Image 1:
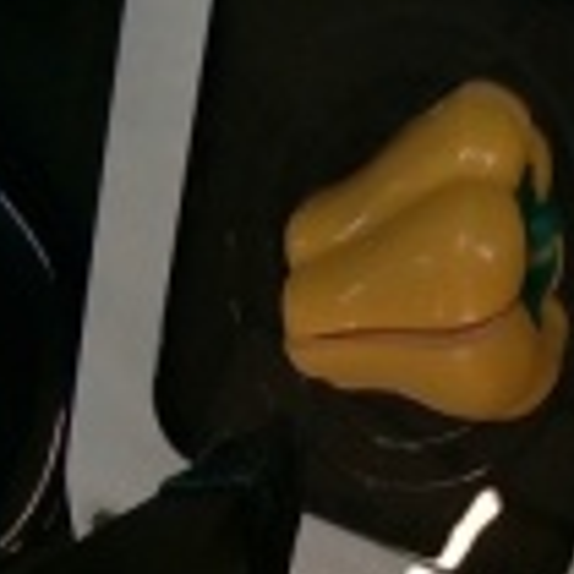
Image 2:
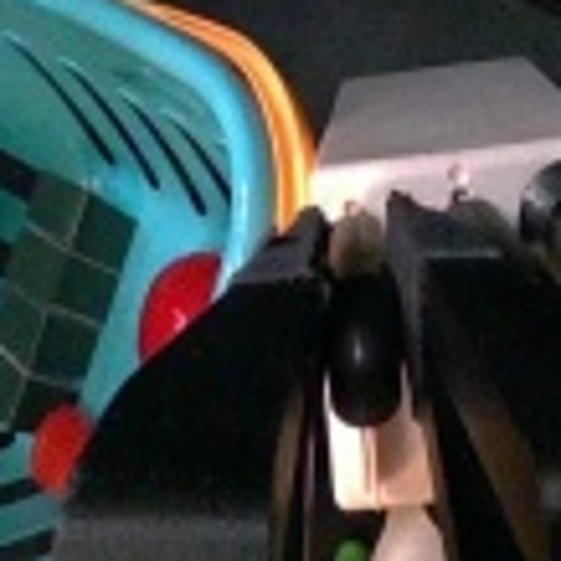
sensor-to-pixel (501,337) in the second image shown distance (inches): 4
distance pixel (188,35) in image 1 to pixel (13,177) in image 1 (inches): 3
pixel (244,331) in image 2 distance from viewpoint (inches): 4
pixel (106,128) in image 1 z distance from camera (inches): 11
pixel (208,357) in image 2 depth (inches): 4
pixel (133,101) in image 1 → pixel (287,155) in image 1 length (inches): 2
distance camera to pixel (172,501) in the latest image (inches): 3
